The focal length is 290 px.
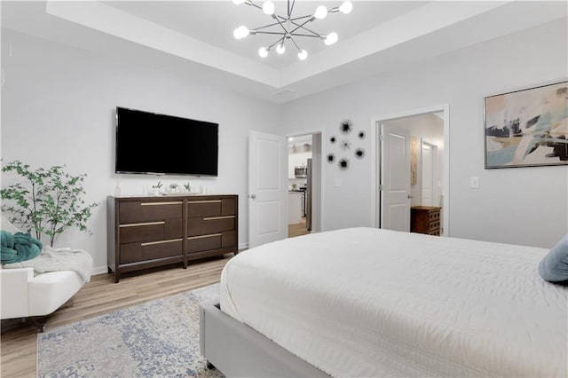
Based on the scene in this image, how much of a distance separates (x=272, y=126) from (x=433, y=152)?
3.80 metres

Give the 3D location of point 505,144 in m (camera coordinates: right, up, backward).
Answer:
(2.22, 0.45, -2.86)

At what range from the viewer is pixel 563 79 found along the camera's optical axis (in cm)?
257

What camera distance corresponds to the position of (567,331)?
2.51ft

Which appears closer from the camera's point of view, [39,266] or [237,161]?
[39,266]

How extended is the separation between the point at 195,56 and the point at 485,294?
12.3ft

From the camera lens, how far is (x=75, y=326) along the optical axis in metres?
2.15

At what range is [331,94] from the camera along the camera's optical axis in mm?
4496

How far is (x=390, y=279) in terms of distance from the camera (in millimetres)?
1196

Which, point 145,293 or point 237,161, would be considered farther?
point 237,161

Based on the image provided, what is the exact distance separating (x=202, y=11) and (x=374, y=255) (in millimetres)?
2917

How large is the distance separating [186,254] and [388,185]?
2924mm

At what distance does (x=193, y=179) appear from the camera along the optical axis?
4230 millimetres

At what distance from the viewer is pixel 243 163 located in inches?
190

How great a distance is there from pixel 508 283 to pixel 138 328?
2.32 meters

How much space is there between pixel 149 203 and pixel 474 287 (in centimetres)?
326

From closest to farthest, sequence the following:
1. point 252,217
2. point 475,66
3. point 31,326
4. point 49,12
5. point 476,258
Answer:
point 476,258, point 31,326, point 49,12, point 475,66, point 252,217

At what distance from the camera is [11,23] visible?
2.80m

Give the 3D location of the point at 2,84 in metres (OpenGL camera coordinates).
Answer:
(-2.81, 1.04, -2.85)

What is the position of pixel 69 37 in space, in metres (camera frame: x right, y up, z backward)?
(-2.27, 1.60, -3.03)

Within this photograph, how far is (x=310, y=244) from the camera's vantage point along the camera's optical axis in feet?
6.12

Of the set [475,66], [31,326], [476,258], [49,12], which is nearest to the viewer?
[476,258]

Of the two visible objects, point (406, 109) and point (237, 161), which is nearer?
point (406, 109)
